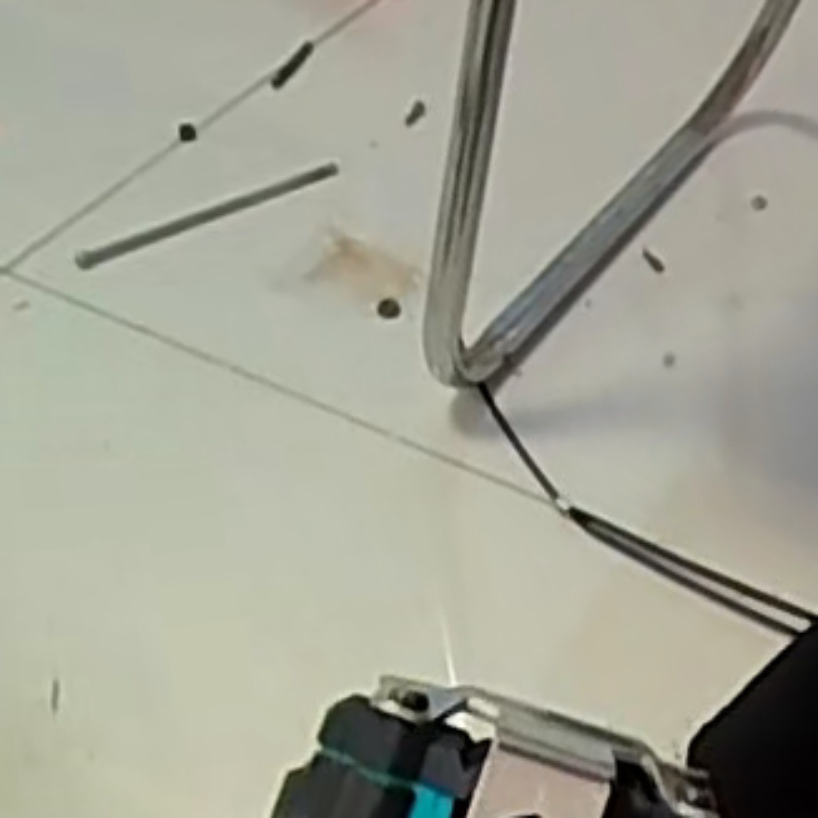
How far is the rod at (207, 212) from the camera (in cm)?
109.8
